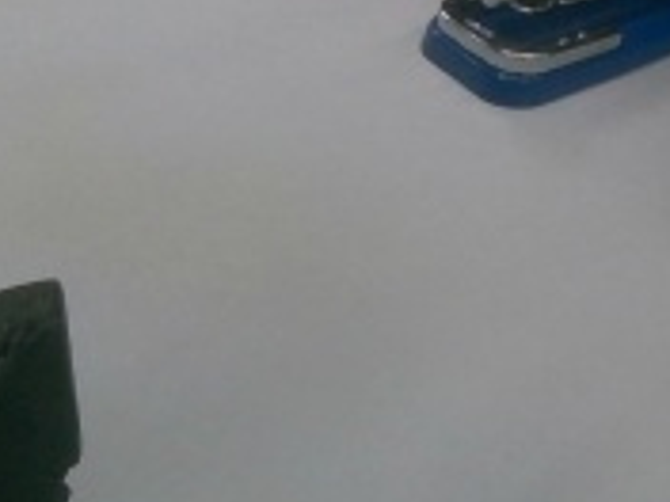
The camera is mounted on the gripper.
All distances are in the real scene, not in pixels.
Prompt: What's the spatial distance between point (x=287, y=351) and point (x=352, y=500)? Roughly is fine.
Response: About 0.04 m

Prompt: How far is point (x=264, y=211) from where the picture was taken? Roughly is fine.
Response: About 0.23 m

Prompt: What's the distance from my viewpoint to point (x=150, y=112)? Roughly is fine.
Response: About 0.27 m

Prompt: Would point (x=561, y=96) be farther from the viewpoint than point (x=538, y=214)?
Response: Yes

